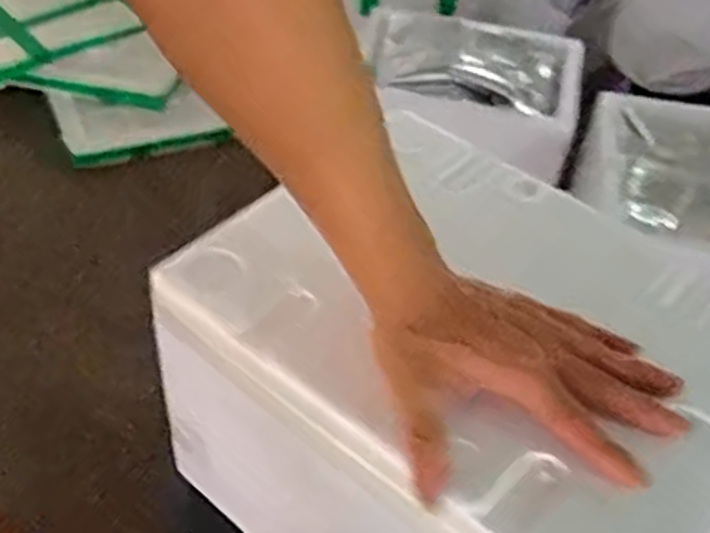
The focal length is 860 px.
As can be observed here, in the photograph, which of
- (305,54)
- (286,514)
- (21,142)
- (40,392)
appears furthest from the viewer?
(21,142)

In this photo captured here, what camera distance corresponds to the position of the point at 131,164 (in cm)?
191.5

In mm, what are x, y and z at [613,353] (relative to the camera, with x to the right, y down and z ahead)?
(144, 49, 484)

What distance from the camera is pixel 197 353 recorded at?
1.732 ft

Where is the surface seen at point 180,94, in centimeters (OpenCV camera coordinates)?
(-38.8, -37.8, 193.0)

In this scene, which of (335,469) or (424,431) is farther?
(335,469)

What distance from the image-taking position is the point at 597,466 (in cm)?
43.8

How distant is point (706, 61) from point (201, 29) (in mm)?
1680

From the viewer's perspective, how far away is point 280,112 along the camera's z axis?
1.300 feet

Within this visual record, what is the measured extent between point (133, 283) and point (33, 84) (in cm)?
53.5

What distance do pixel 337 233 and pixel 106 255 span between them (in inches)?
58.41

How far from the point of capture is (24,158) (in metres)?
1.89

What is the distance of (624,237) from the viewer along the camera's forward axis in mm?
585

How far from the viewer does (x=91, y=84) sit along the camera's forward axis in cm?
196.6

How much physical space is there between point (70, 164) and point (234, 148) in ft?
1.23

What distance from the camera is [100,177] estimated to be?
1909 millimetres

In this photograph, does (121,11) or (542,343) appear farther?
(121,11)

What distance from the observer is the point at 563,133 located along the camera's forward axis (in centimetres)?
130.0

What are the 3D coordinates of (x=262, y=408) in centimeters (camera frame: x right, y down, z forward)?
(-5.6, 8.6, 51.0)

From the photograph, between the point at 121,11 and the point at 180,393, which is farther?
the point at 121,11

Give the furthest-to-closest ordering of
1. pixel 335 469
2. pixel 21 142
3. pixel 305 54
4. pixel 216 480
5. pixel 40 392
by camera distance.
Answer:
pixel 21 142 → pixel 40 392 → pixel 216 480 → pixel 335 469 → pixel 305 54

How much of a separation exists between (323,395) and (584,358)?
0.14 m

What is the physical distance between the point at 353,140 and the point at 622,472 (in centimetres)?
21.4
